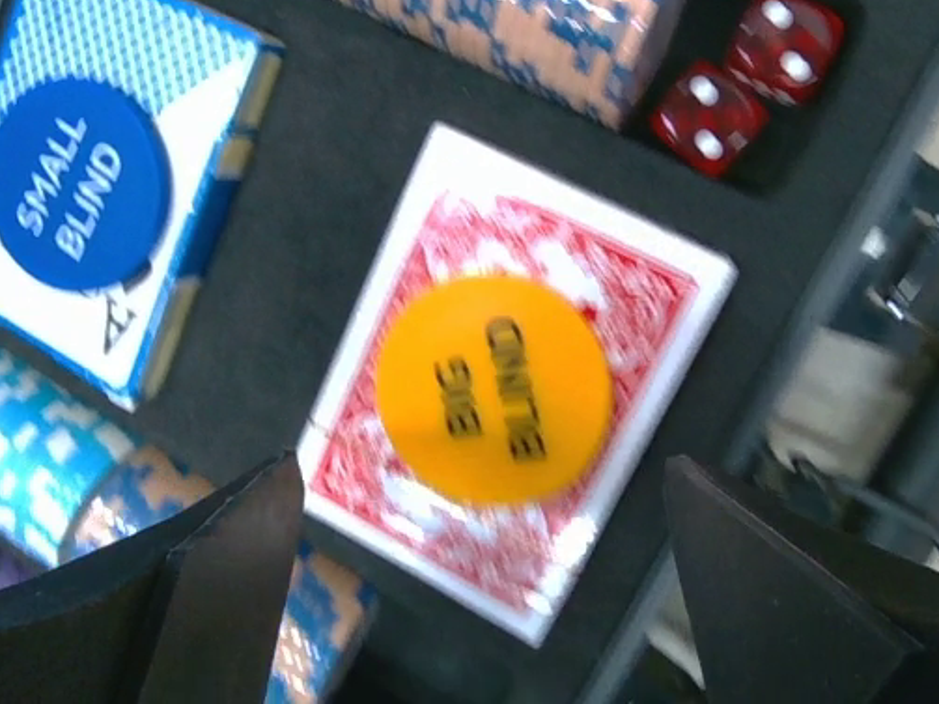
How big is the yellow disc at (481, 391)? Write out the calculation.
True span ≈ 4.9 cm
Endpoints: (376, 391), (611, 391)
Span in pixels = 611 - 376 = 235 px
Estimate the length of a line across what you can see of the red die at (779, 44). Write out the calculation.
True span ≈ 1.9 cm
Endpoints: (739, 24), (828, 68)
Span in pixels = √((828 - 739)² + (68 - 24)²) = 99 px
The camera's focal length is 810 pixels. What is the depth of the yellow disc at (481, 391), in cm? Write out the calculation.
Depth = focal length × true span / span in pixels = 810 × 4.9 / 235 = 16.9 cm
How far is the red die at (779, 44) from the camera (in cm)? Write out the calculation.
Depth = focal length × true span / span in pixels = 810 × 1.9 / 99 = 15.5 cm
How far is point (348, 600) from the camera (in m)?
0.181
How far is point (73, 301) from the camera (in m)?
0.188
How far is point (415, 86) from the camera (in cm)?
17.0
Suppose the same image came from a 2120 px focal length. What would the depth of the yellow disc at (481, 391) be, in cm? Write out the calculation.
Depth = focal length × true span / span in pixels = 2120 × 4.9 / 235 = 44.2 cm
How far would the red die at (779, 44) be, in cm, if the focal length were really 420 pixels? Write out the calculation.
Depth = focal length × true span / span in pixels = 420 × 1.9 / 99 = 8.1 cm
